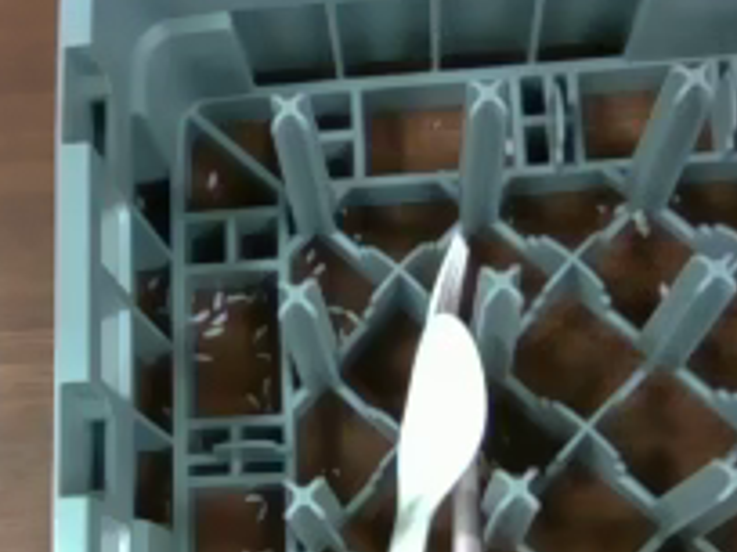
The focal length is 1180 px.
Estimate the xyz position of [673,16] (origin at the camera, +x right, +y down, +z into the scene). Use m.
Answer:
(0.093, -0.078, 0.380)

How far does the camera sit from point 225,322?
38.6 centimetres

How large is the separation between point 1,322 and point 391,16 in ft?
0.548

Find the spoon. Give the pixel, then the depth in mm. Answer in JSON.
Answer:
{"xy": [442, 416], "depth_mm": 326}

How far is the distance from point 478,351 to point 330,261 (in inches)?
2.92

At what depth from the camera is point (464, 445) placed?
0.322 m

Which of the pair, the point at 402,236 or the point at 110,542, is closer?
the point at 110,542

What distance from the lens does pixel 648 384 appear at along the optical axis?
37.5 cm

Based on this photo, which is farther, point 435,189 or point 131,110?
point 435,189

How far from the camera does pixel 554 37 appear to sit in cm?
39.3

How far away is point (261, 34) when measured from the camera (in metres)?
0.381

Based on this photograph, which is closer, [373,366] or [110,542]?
[110,542]

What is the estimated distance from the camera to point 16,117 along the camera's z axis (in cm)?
42.8

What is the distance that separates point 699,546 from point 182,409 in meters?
0.163

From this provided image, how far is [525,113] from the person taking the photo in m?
0.402

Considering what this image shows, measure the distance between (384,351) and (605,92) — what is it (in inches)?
4.51

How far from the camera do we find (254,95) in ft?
1.317

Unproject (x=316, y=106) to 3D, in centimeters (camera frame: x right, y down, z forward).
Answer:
(-1.9, -5.6, 40.4)
